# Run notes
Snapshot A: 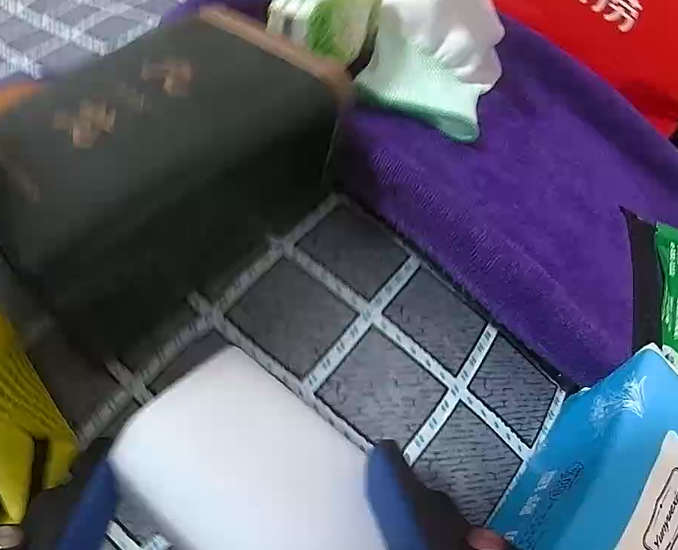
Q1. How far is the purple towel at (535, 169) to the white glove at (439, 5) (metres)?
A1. approx 0.105 m

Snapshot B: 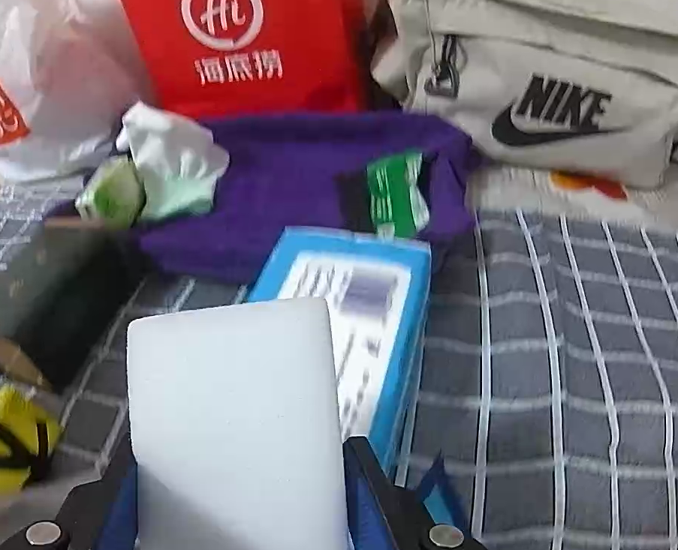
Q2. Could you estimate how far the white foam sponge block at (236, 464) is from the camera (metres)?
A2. The depth is 0.092 m.

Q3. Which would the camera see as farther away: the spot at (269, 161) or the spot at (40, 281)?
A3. The spot at (269, 161) is deeper.

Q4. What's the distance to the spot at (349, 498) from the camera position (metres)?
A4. It's about 0.096 m away.

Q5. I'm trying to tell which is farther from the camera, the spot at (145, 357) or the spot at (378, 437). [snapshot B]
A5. The spot at (378, 437) is the farther one.

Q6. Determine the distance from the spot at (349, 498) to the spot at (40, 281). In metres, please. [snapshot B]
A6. My estimate is 0.263 m.

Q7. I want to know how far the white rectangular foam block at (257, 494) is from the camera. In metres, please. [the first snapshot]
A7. 0.101 m.

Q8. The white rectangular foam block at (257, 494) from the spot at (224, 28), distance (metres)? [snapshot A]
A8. Just about 0.155 m.

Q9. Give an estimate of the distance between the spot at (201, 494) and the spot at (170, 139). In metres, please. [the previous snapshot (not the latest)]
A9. approx 0.093 m

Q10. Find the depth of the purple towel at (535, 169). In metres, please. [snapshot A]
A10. It's about 0.239 m away.

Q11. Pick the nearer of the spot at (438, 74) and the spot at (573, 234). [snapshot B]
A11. It looks like the spot at (573, 234) is nearer.

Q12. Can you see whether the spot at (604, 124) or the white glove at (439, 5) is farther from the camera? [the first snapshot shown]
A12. Looks like the spot at (604, 124).

